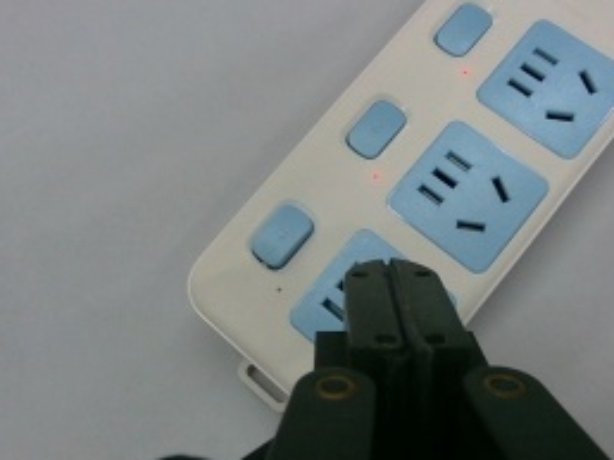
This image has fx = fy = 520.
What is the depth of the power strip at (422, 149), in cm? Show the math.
True size ≈ 7.0 cm
Opposite edges: (350, 86), (527, 242)
Size in the image = sqrt((527 - 350)^2 + (242 - 86)^2) = 236 px
Distance = focal length * true size / size in the image = 520 * 7.0 / 236 = 15.4 cm
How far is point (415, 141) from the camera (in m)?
0.152
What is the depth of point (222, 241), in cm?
15.1
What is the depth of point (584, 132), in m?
0.148
